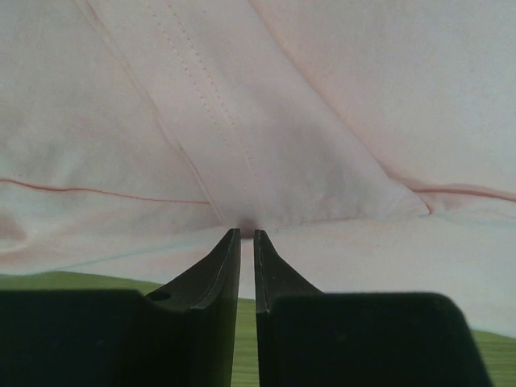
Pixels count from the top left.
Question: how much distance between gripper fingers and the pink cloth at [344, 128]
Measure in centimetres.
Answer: 6.7cm

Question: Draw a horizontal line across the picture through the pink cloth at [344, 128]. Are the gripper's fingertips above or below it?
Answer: below

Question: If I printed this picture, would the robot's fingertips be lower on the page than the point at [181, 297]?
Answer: no

